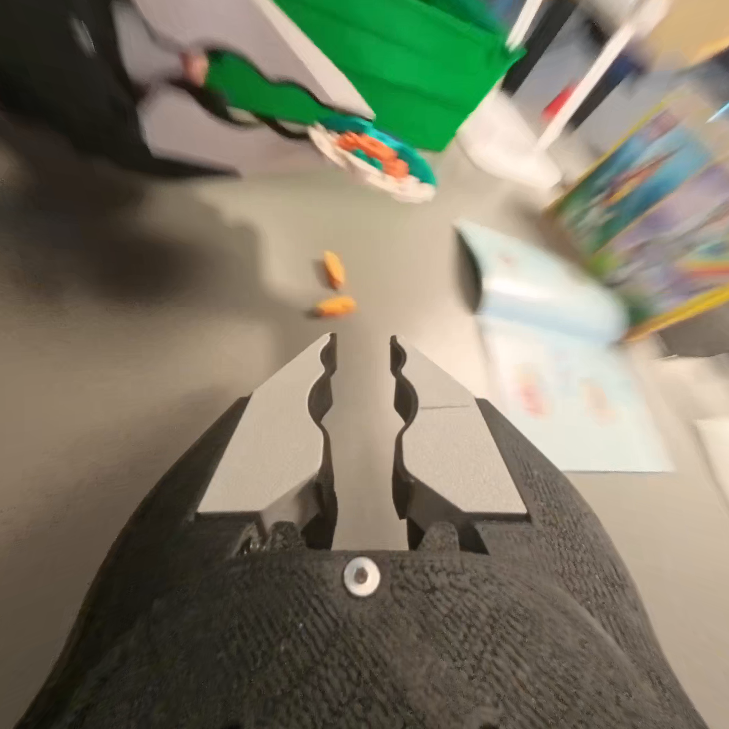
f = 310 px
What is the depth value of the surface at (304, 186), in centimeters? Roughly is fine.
approximately 25 cm
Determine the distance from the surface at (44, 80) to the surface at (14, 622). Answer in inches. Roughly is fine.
approximately 8 in
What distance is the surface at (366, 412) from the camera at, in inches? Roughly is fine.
approximately 7 in
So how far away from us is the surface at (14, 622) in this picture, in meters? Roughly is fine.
approximately 0.10 m
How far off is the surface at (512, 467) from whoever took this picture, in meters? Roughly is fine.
approximately 0.07 m
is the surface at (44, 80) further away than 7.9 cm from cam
yep
